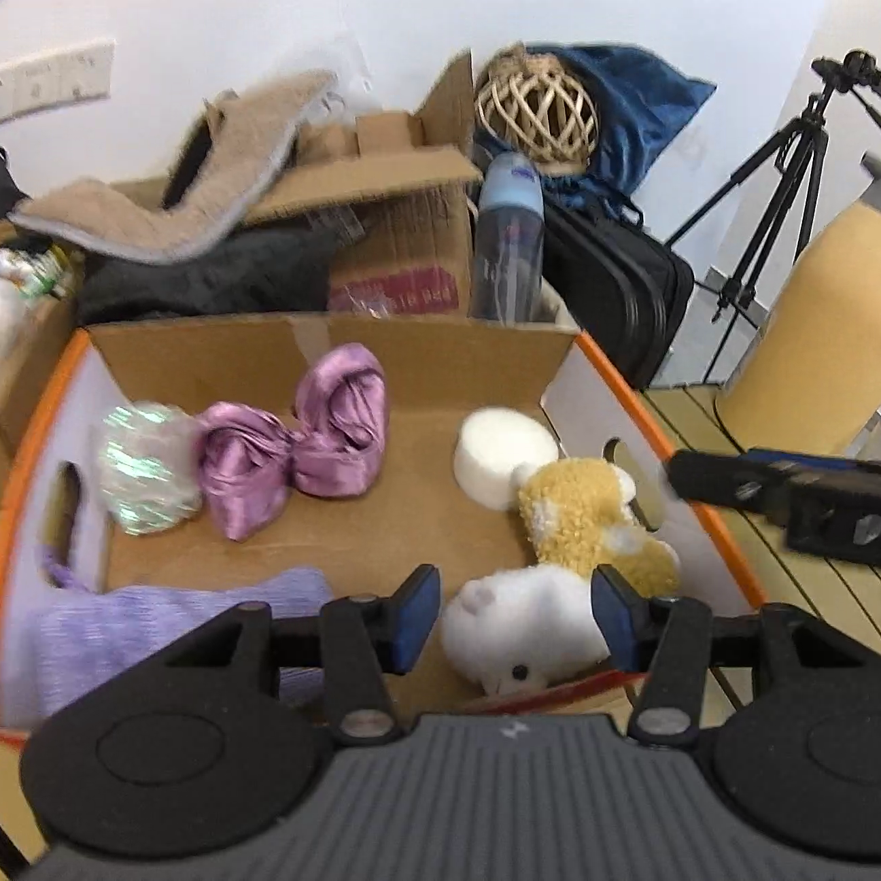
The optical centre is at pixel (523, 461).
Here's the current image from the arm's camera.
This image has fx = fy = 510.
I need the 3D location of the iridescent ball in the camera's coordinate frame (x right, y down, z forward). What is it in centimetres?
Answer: [-17.0, 0.7, 18.8]
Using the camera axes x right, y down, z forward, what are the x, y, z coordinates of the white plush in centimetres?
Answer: [0.1, 6.8, 19.0]
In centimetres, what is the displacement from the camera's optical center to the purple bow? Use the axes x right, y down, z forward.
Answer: [-11.0, -0.6, 24.6]
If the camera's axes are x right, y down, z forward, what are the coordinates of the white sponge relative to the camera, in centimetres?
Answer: [-0.8, -0.2, 28.5]
